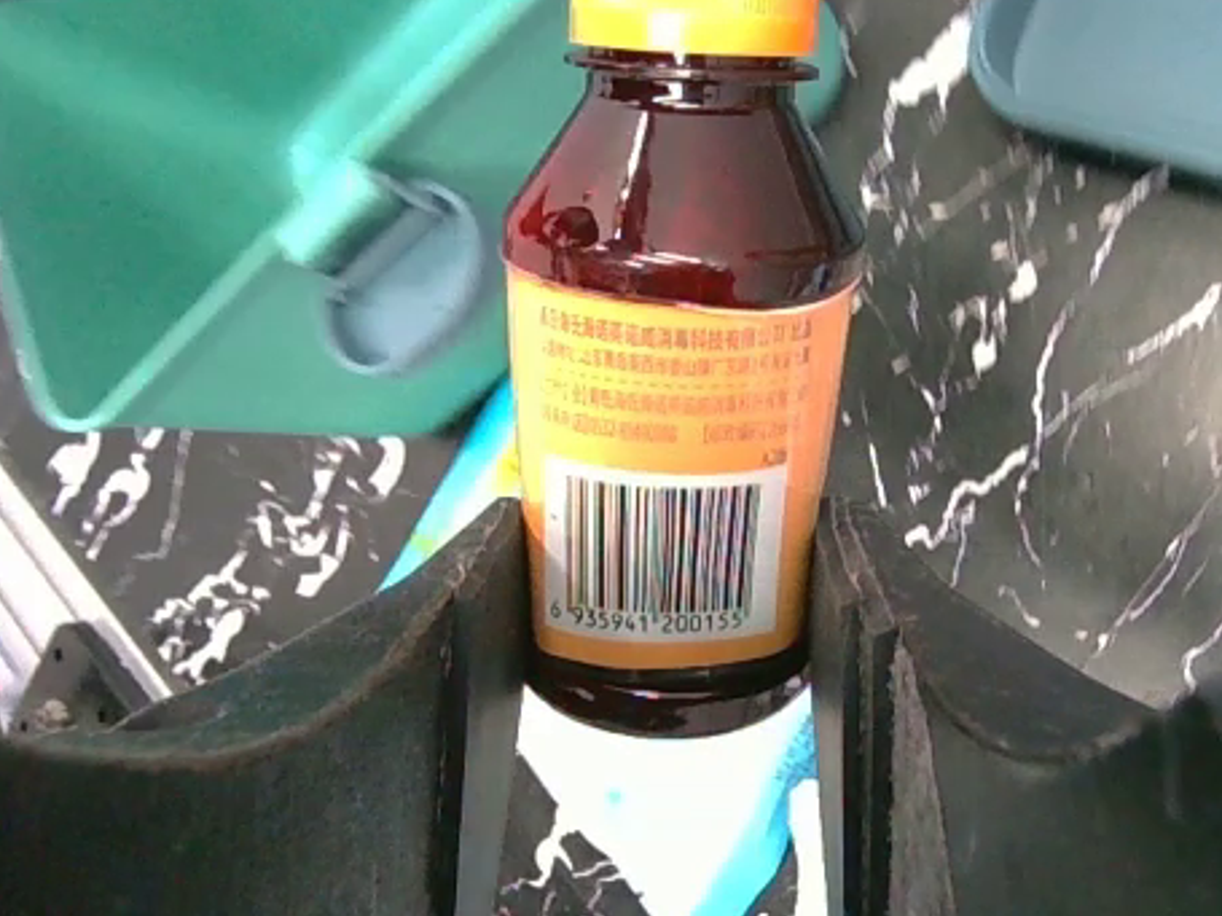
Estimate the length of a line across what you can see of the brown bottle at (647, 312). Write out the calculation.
Actual size: about 4.1 cm
Edges: (508, 312), (852, 312)
Apparent size = 852 - 508 = 344 px
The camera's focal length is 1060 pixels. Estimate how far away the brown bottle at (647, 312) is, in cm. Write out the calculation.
Depth = focal length * actual size / apparent size = 1060 * 4.1 / 344 = 12.6 cm
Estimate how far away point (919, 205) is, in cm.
29.8
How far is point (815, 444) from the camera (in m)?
0.131
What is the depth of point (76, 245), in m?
0.304
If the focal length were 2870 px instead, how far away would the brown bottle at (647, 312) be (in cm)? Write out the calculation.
Depth = focal length * actual size / apparent size = 2870 * 4.1 / 344 = 34.2 cm
